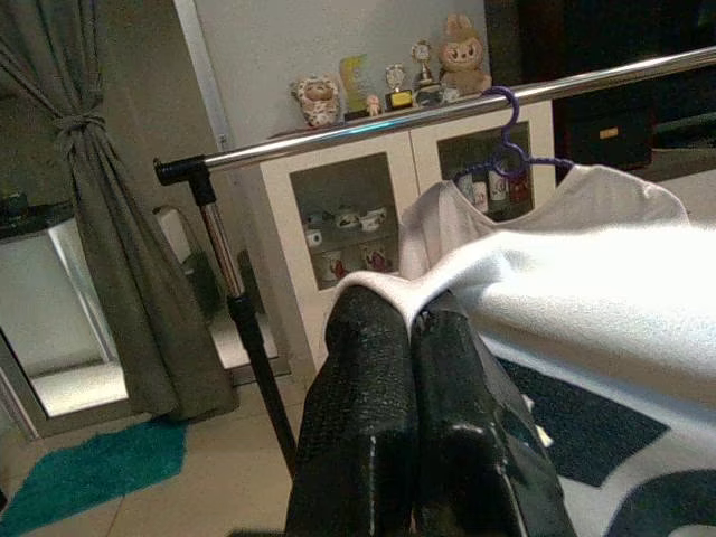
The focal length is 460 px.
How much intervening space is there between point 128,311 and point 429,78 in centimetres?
105.7

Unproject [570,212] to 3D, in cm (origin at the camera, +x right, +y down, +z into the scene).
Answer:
(23.5, -6.6, 50.7)

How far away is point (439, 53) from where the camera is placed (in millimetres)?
1262

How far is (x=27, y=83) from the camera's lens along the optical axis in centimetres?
107.5

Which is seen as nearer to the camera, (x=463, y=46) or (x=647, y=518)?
(x=647, y=518)

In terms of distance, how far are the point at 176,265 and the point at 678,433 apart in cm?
130.5

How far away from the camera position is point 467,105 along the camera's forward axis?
1.778ft

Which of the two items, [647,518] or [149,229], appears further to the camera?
[149,229]

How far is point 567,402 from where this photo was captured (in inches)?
3.91

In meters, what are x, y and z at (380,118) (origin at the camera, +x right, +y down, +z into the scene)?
(0.023, -0.184, 0.542)

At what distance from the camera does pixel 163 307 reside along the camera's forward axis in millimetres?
1251

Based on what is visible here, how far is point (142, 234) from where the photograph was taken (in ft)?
3.93

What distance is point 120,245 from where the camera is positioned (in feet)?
3.88

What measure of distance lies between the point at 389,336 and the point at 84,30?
136.7 cm

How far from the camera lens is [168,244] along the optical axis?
48.84 inches

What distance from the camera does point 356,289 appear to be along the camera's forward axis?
8.4cm

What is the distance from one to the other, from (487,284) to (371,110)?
49.47 inches

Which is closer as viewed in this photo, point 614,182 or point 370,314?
point 370,314

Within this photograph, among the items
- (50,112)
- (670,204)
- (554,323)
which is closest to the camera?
(554,323)

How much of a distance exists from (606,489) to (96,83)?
137.4 cm

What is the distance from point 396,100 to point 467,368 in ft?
4.29

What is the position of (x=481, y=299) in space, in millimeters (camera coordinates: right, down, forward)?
(25, 6, 96)

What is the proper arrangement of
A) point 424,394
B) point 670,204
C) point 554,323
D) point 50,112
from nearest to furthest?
point 424,394 < point 554,323 < point 670,204 < point 50,112
